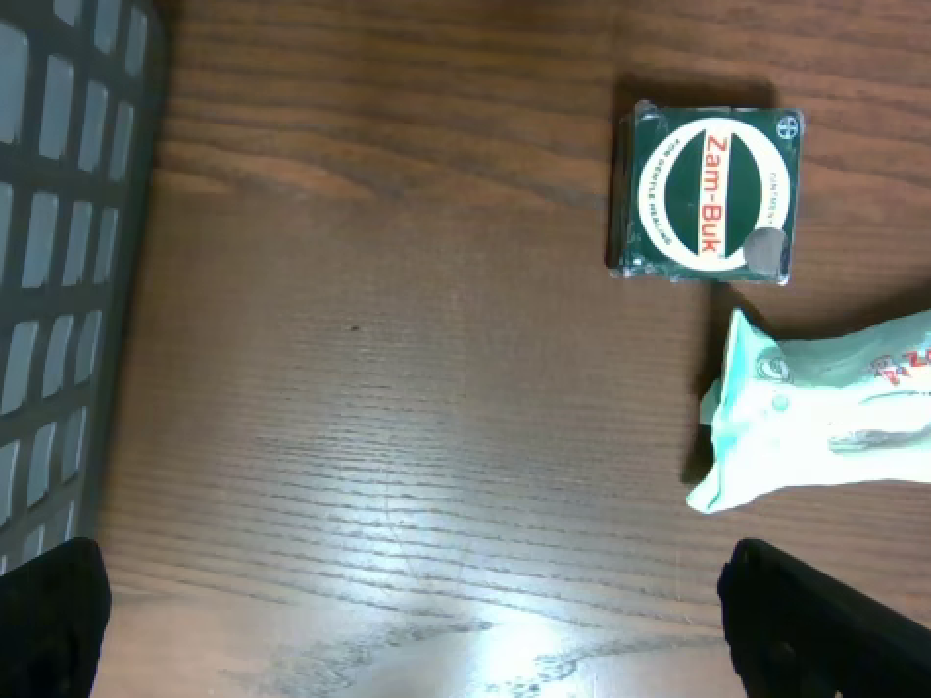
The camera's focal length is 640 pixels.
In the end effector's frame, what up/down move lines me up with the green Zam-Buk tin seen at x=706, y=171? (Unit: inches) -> Up: 1.2 in
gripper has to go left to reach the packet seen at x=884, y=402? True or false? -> False
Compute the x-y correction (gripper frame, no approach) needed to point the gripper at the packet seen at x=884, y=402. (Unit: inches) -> Right: 6.7 in; down: 1.7 in
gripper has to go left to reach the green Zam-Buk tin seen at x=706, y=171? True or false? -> False
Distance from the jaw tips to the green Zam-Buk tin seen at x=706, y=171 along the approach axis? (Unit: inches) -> About 6.6 in
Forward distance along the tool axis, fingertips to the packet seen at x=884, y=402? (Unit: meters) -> About 0.124 m
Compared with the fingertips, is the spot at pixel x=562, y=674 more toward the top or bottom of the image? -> Bottom
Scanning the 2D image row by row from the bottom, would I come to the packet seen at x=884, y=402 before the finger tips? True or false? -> False
